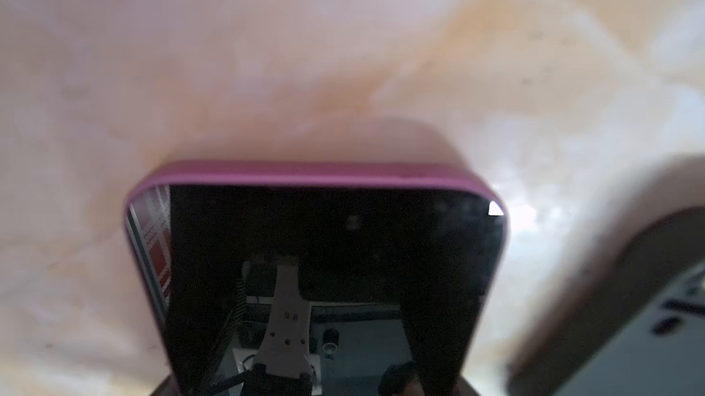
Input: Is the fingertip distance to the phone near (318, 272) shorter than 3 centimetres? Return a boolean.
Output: False
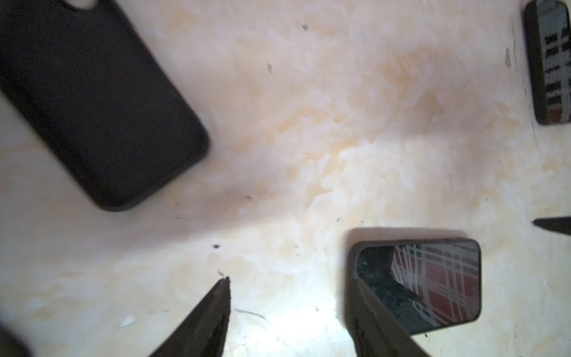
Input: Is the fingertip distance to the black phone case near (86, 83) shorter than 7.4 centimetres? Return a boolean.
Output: False
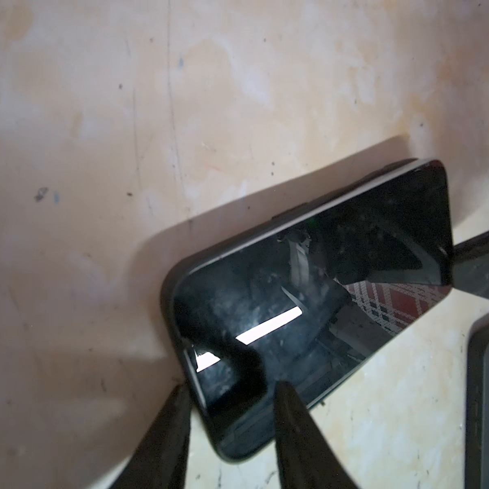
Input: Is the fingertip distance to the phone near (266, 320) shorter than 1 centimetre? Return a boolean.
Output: False
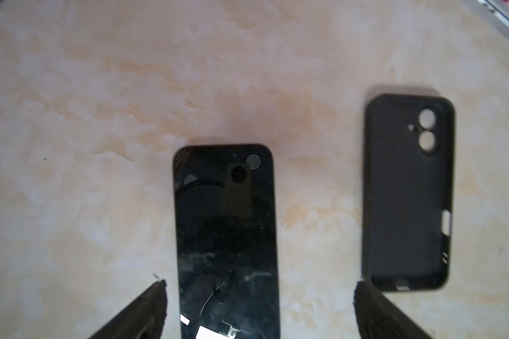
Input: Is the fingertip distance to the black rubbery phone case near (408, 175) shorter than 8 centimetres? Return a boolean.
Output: False
